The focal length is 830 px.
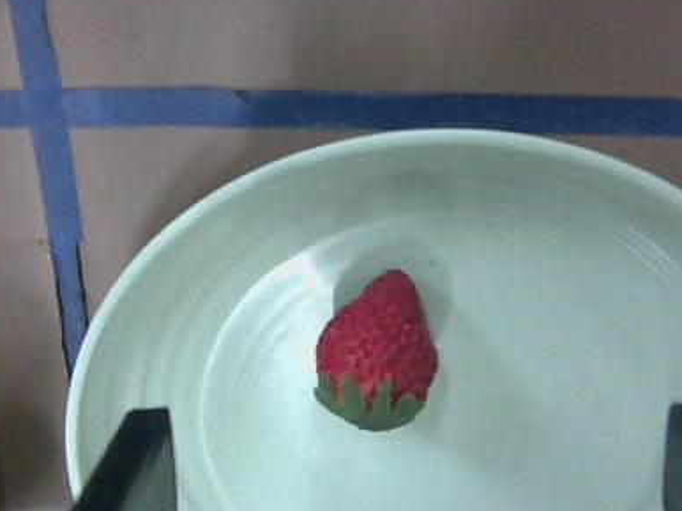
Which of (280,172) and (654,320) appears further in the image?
(654,320)

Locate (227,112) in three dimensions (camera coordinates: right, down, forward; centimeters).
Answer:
(-2.8, -3.5, 20.1)

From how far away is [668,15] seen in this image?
7.16 inches

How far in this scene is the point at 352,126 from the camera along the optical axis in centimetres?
20.0

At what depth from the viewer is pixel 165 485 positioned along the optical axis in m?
0.141

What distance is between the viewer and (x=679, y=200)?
175mm

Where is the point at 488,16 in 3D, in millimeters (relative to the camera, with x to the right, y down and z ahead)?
(34, -54, 186)

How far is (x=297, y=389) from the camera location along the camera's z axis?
0.228 m

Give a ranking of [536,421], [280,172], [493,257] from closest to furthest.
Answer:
1. [280,172]
2. [493,257]
3. [536,421]

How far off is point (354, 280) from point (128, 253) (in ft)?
0.202

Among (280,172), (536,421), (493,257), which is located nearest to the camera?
(280,172)

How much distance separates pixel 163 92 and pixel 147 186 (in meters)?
0.026

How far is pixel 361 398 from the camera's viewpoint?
0.197 meters

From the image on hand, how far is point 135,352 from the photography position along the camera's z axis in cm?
21.5

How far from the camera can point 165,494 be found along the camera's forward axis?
141 mm

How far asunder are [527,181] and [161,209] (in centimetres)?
9.3

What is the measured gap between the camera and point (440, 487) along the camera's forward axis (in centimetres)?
23.9

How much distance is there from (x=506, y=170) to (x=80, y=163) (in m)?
0.107

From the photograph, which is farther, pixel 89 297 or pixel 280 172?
pixel 89 297

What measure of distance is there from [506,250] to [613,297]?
3.0 cm

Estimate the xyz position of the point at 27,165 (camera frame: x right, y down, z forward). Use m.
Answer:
(-0.080, -0.023, 0.213)

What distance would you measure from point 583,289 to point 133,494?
12.7 cm

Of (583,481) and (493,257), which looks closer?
(493,257)
